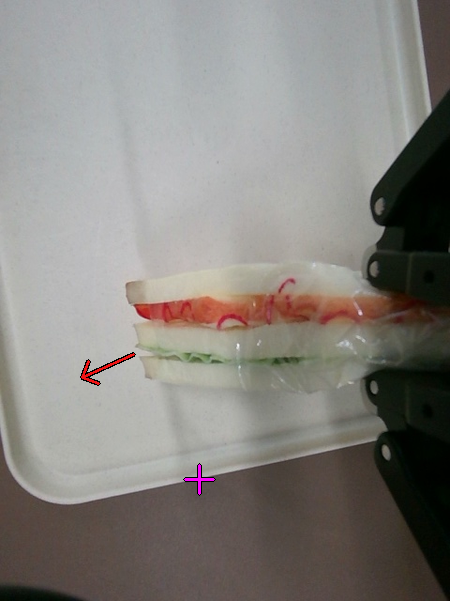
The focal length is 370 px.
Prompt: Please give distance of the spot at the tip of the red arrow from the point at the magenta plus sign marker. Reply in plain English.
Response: Around 9.2 centimeters, point to point.

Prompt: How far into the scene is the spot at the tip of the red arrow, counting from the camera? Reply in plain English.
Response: About 20.7 centimeters.

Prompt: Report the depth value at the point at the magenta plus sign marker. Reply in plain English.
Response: The point at the magenta plus sign marker sits about 21.7 centimeters away.

